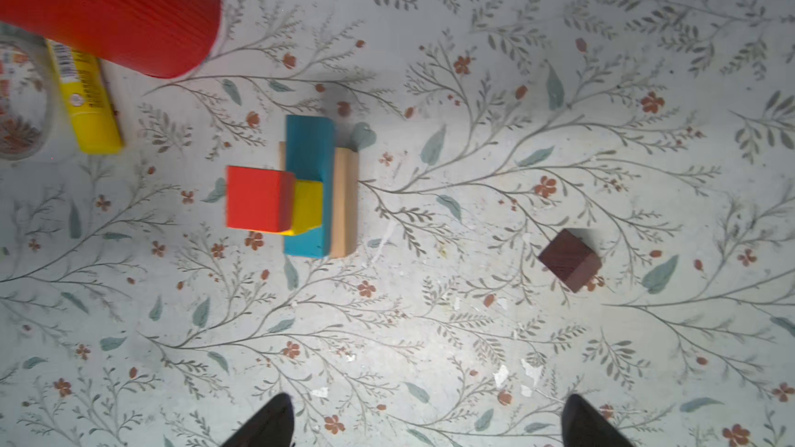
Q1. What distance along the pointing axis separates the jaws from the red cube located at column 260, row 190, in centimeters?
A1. 9.2 cm.

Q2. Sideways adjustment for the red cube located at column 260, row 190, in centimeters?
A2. Left: 8.4 cm.

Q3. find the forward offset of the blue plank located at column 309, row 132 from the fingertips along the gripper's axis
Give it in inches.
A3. 6.1 in.

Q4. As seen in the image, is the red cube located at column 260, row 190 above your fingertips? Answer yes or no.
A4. Yes.

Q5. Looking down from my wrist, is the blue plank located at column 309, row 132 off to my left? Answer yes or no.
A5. Yes.

